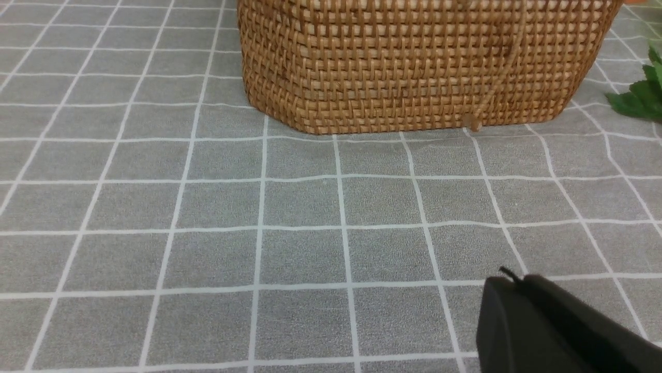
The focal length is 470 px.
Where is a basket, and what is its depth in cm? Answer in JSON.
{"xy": [414, 62], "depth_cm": 29.9}
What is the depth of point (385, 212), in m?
0.28
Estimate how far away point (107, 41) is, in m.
0.41
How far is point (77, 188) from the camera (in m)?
0.28
